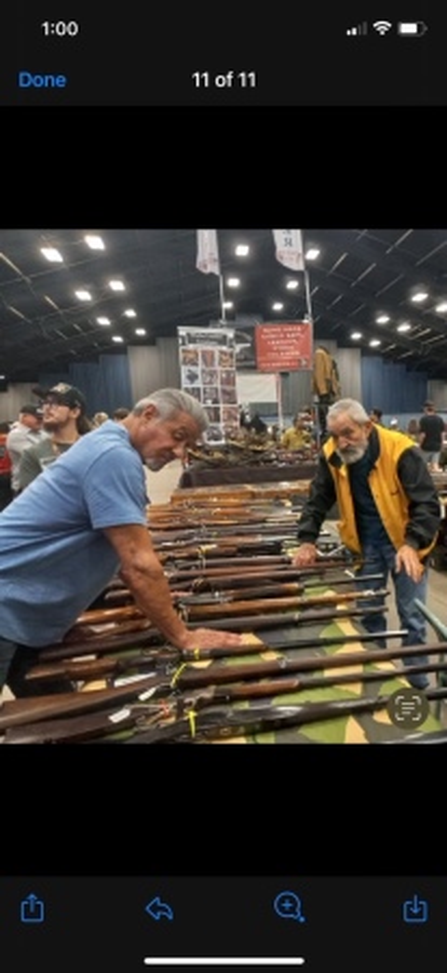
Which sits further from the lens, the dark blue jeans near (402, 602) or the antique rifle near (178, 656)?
dark blue jeans
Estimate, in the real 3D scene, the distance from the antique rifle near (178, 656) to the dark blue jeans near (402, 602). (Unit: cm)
154.9
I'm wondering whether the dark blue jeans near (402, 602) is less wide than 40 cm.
yep
